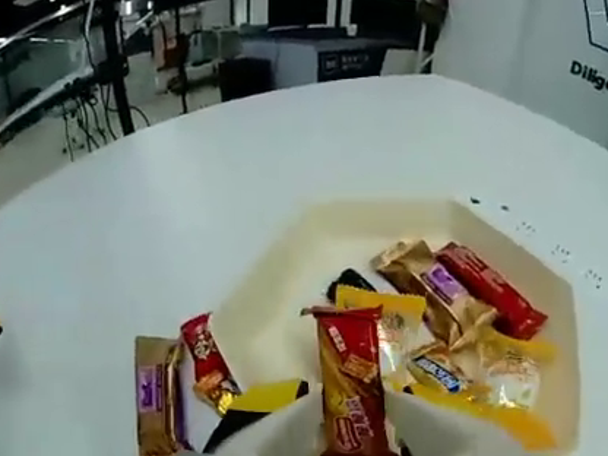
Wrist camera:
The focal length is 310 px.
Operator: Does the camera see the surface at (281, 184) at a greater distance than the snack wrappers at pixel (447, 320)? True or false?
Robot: True.
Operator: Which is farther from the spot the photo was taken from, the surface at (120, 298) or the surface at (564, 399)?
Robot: Probably the surface at (120, 298).
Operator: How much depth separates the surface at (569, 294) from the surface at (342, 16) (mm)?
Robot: Looks like 3172 mm.
